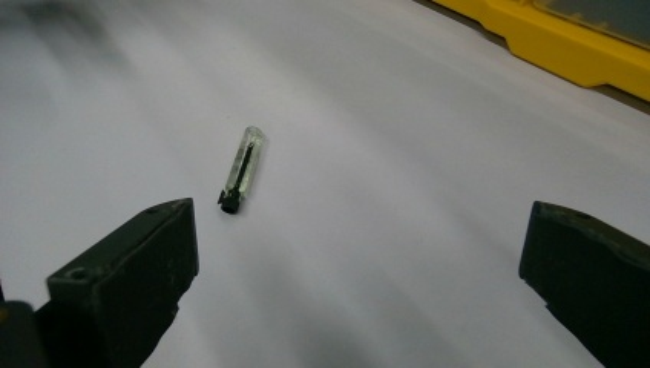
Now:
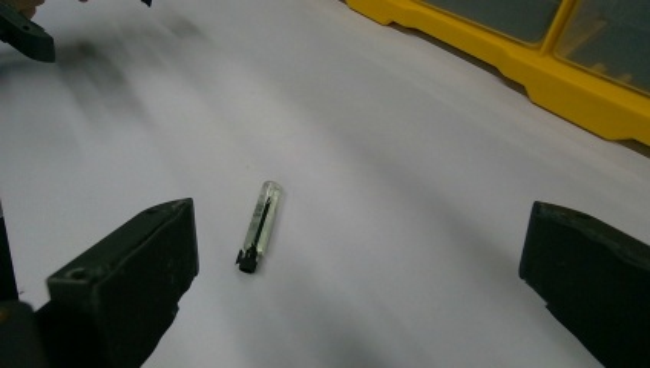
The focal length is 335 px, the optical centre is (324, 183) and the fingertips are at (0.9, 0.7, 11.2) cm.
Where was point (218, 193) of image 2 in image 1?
[199, 141]
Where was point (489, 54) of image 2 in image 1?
[471, 7]
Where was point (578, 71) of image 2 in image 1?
[559, 19]
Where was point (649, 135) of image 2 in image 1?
[625, 80]
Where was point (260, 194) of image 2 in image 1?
[242, 139]
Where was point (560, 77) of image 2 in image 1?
[540, 26]
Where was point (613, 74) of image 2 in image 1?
[591, 22]
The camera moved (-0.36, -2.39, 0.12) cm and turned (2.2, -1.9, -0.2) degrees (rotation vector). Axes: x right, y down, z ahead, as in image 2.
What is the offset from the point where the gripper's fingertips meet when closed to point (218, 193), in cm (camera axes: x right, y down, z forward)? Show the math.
In image 1: (199, 141)
Lens distortion: small
With the camera's turn undone = (199, 141) rotated by (-2.2, 1.9, 0.2) degrees = (212, 154)
Disparity in y = 154 - 193 = -39 px
Pixels from centre = 154 - 183 = -29 px
Depth = (focal length * move down - pixels from centre * move ahead) / disparity = (335 * (-2.39) - (-29) * 0.12) / (-39) = (-800.65 - (-3.48)) / (-39) = -797.17 / (-39) = 20.4 cm
Right of the camera = (x - centre x) * depth / focal length = (218 - 324) * 20.4 / 335 = -6.5 cm
Down from the camera = (y - centre y) * depth / focal length = (193 - 183) * 20.4 / 335 = 0.6 cm
From the fingertips = (right, down, depth) - fingertips = (-6.5, 0.6, 20.4) - (0.9, 0.7, 11.2) = (-7.4, -0.1, 9.2) cm
Would the fingertips close on that exact spot? no
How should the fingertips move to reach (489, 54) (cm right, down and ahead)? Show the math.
In image 1: (471, 7)
Lens distortion: small
With the camera's turn undone = (471, 7) rotated by (-2.2, 1.9, 0.2) degrees = (482, 21)
Disparity in y = 21 - 54 = -33 px
Pixels from centre = 21 - 183 = -162 px
Depth = (focal length * move down - pixels from centre * move ahead) / disparity = (335 * (-2.39) - (-162) * 0.12) / (-33) = (-800.65 - (-19.44)) / (-33) = -781.21 / (-33) = 23.7 cm
Right of the camera = (x - centre x) * depth / focal length = (489 - 324) * 23.7 / 335 = 11.7 cm
Down from the camera = (y - centre y) * depth / focal length = (54 - 183) * 23.7 / 335 = -9.1 cm
From the fingertips = (right, down, depth) - fingertips = (11.7, -9.1, 23.7) - (0.9, 0.7, 11.2) = (10.8, -9.8, 12.5) cm
Would the fingertips close on that exact spot? no
